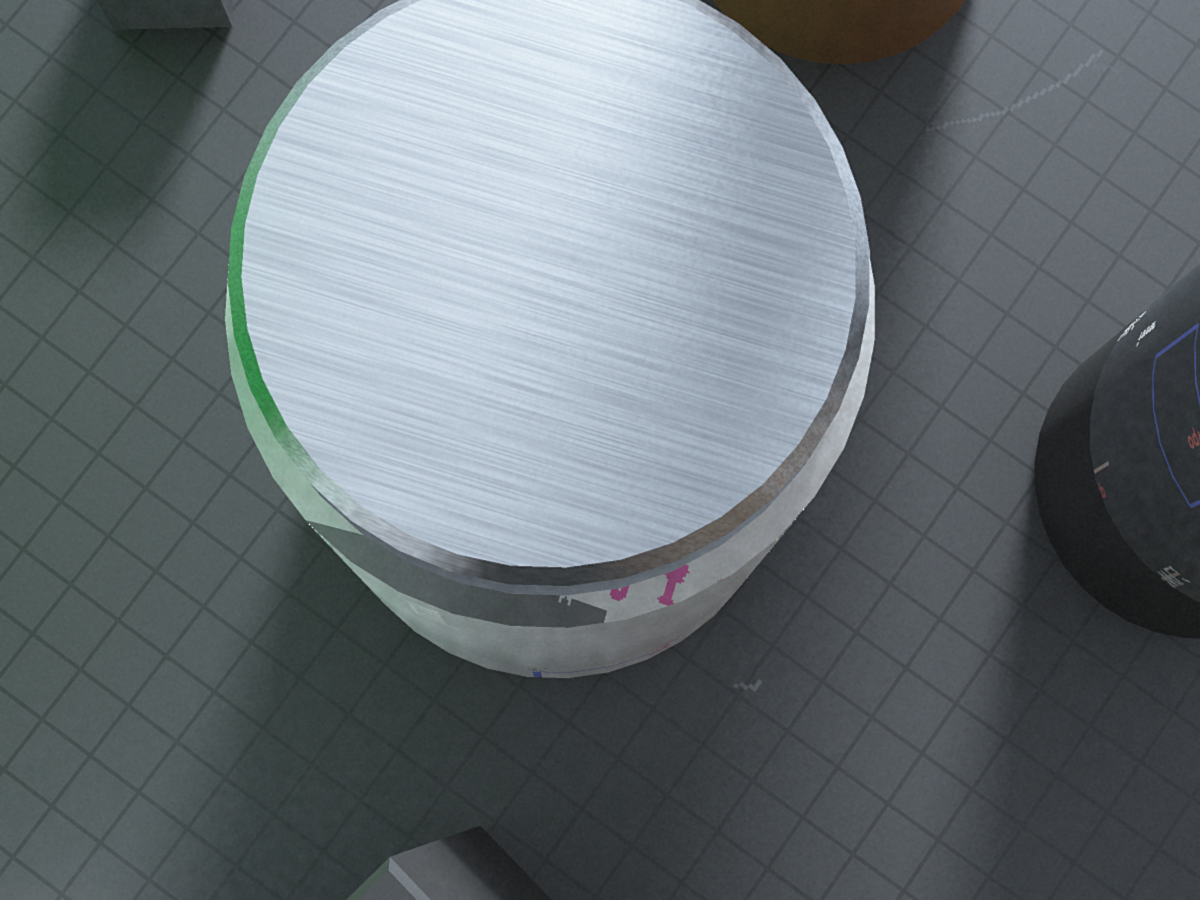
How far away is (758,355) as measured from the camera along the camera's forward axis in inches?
9.23

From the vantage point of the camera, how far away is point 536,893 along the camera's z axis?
0.327m

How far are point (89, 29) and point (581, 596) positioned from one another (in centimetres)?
19.4

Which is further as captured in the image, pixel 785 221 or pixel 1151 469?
pixel 1151 469

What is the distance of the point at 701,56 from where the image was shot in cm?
24.1

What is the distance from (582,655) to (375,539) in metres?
0.072

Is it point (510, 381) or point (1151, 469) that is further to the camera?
point (1151, 469)

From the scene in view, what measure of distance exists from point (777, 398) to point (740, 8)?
16.2cm

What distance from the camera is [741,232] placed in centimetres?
23.7

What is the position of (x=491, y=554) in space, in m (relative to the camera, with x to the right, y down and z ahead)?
(-0.013, 0.012, 0.230)

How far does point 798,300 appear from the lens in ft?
0.774

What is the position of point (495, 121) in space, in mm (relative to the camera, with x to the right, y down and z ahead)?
(-13, -40, 239)

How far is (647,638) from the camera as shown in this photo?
0.298 metres

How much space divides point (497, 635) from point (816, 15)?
15.0 cm

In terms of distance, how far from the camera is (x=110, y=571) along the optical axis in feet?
1.190

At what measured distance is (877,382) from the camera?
37.1 centimetres

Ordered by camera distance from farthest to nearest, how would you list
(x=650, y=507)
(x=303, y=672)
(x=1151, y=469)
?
1. (x=303, y=672)
2. (x=1151, y=469)
3. (x=650, y=507)
